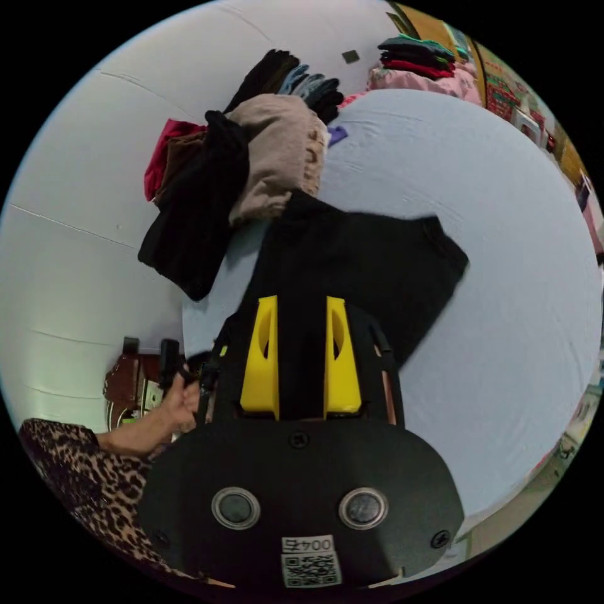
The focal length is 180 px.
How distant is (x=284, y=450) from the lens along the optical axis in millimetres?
42
